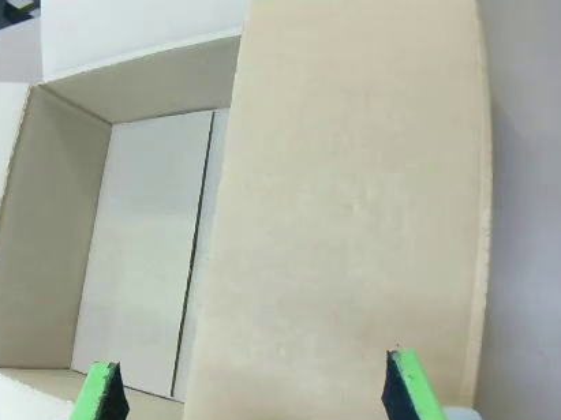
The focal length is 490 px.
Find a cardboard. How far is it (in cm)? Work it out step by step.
Pixel: (350, 244)
Opposite edges: (216, 210), (487, 252)
Size in the image = √((487 − 216)² + (252 − 210)²) = 274 px
Physical size ≈ 12.1 cm
Distance = focal length × physical size ÷ size in the image = 490 × 12.1 ÷ 274 = 21.6 cm
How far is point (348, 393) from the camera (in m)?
0.194
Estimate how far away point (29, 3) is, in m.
1.961
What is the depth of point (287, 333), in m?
0.204
